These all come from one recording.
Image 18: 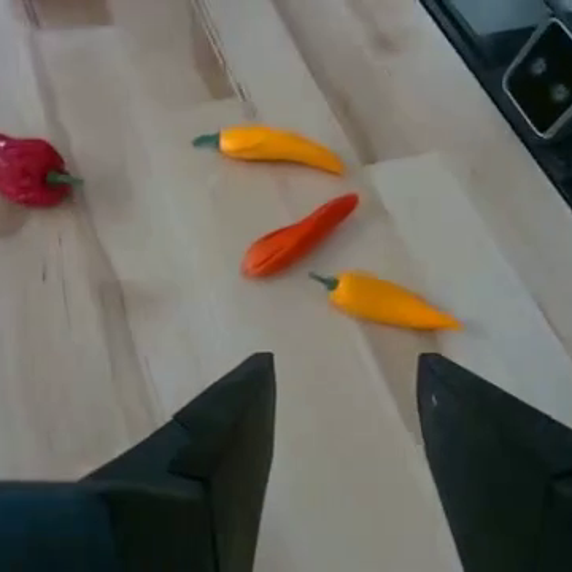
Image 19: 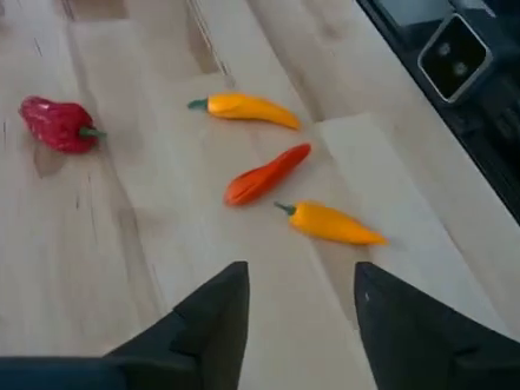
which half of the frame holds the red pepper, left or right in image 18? Left.
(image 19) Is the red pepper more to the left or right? Left.
